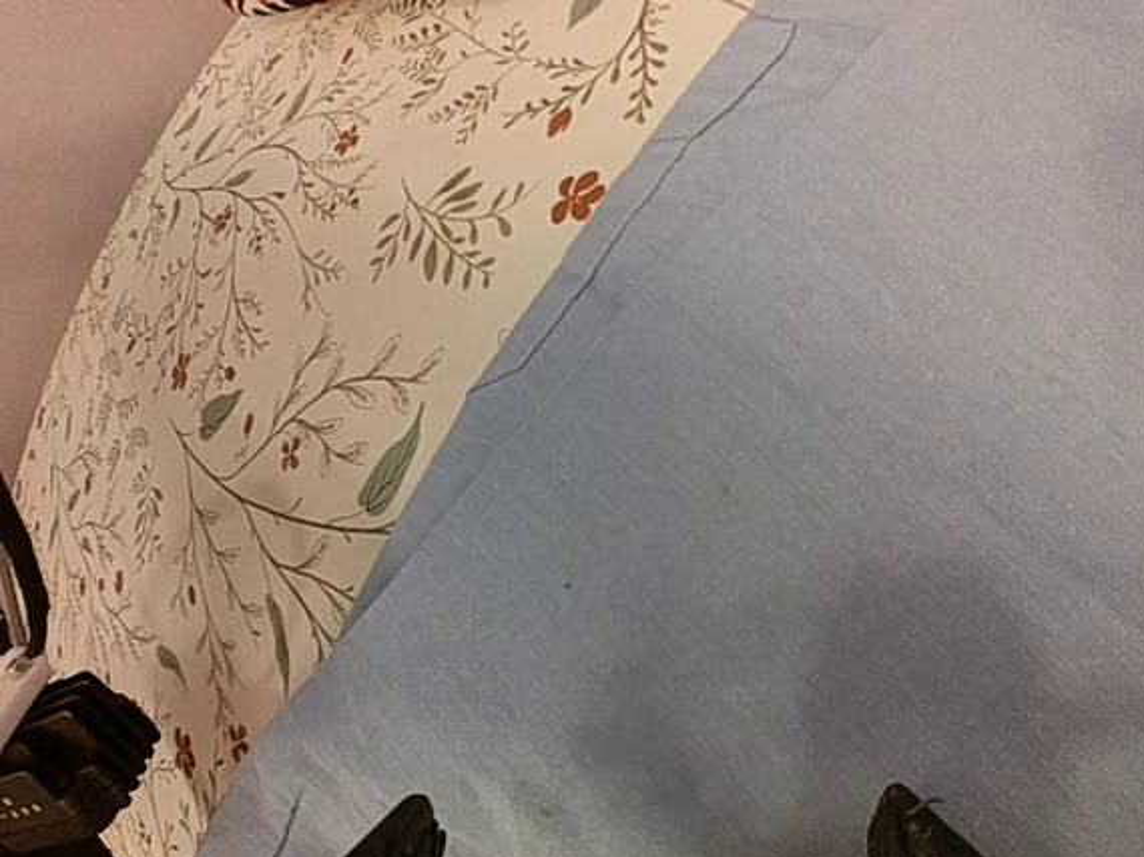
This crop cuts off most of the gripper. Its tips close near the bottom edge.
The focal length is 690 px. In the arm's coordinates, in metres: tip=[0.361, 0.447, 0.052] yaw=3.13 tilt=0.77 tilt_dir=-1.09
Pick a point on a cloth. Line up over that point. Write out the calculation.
Cloth: pixel (904, 490)
Going straight down, the gripper lands at: (721, 785)
Gap right in the picture ~ 0.037 m
Gap up in the picture ~ 0.052 m
Picture right, in the arm's axes = (cos(yaw), sin(yaw)) = (cos(3.13), sin(3.13)) = (-1.000, 0.012)
Picture up, in the arm's axes = (-sin(yaw), cos(yaw)) = (-0.012, -1.000)
Move = gap right * picture right + gap up * picture up = 0.037 * (-1.000, 0.012) + 0.052 * (-0.012, -1.000) = (-0.038, -0.052) m
New position = tip + move = (0.361, 0.447) + (-0.038, -0.052) = (0.323, 0.395) m
Length of the move = sqrt((-0.038)**2 + (-0.052)**2) = 0.064 m
Already lined up (within 0.02 m)? 0.064 >= 0.02, so no
